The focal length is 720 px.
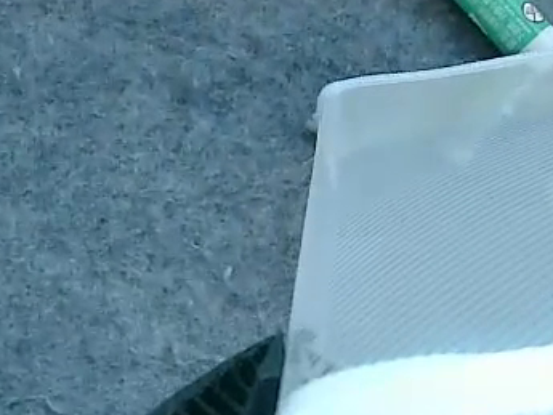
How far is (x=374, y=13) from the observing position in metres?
0.301

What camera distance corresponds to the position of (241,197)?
0.284 meters

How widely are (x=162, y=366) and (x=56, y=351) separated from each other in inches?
1.58

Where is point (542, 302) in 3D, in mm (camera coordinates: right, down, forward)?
(95, 34, 255)

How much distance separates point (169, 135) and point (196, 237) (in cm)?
4.3

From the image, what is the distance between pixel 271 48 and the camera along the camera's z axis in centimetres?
29.9

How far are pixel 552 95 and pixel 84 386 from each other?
0.210 m

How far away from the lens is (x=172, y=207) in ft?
0.932

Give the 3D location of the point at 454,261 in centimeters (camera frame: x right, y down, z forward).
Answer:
(6.5, 2.0, 26.2)

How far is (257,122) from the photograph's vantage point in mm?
291

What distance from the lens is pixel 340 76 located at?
295mm

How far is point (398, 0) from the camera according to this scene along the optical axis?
0.301 metres

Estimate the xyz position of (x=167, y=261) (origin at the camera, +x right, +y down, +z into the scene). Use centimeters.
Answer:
(-4.2, 2.1, 27.9)

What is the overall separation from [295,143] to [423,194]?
5.5cm

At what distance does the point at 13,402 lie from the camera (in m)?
0.269

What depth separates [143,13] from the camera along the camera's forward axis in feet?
0.999

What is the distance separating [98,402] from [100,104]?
0.383 feet

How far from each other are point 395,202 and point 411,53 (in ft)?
0.213
